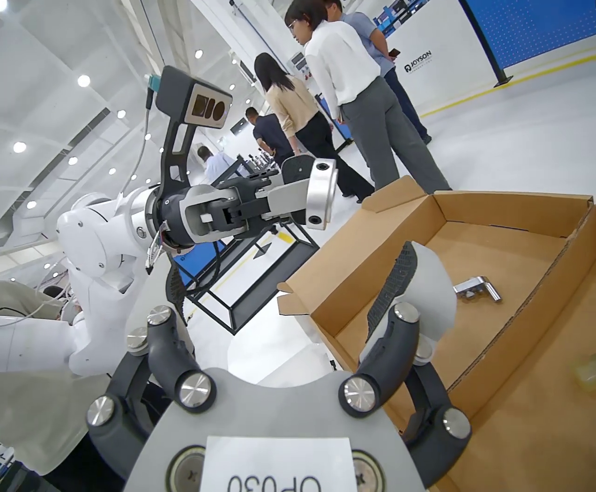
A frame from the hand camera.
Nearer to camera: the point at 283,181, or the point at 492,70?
point at 283,181
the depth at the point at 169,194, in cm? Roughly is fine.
22
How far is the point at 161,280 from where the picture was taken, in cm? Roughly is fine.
10
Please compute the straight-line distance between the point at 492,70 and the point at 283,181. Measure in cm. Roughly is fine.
352
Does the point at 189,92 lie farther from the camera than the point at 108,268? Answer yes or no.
No
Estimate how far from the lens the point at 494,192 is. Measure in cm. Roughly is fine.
30
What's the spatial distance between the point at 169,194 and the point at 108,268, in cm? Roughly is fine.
12
